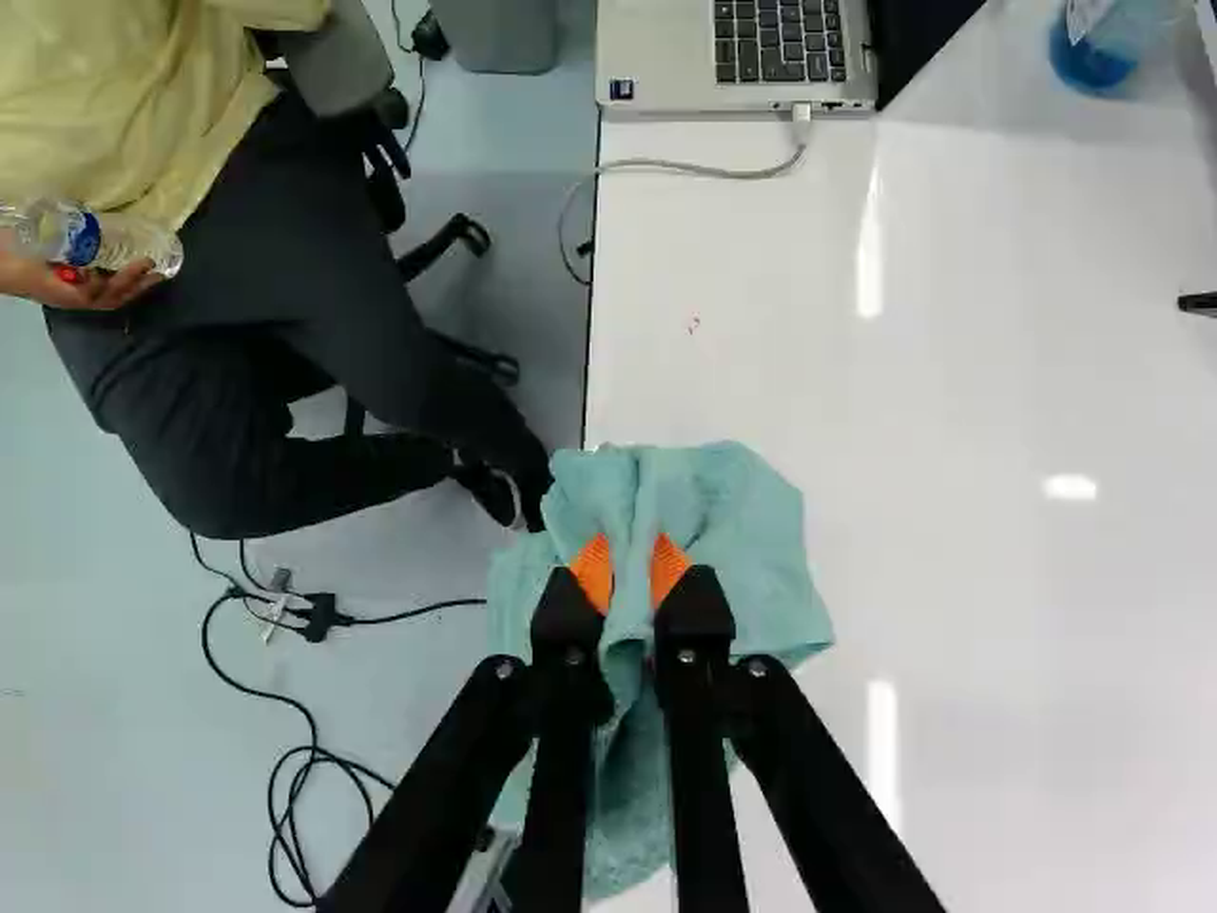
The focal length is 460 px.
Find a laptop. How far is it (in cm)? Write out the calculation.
Location: (670, 56)
Edge pixels: (596, 58), (930, 58)
Size in pixels = 930 - 596 = 334 px
True size ≈ 24.9 cm
Distance = focal length * true size / size in pixels = 460 * 24.9 / 334 = 34.3 cm
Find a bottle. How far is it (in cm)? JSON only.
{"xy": [1100, 38], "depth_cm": 32.6}
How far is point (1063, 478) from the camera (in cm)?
31.0
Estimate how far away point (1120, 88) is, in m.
0.360
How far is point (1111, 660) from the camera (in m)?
0.290
